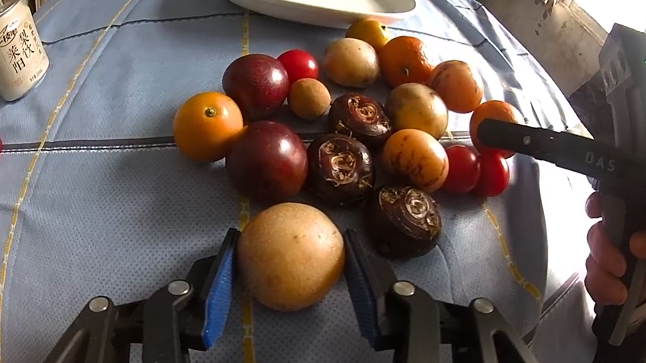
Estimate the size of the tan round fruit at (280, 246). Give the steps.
Actual span ≈ 4.1 cm
Endpoints: (252, 219), (326, 292)
Span in pixels = √((326 − 252)² + (292 − 219)²) = 104 px
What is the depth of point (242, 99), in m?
0.15
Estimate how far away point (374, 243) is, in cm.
12.7
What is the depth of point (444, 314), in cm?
6.5
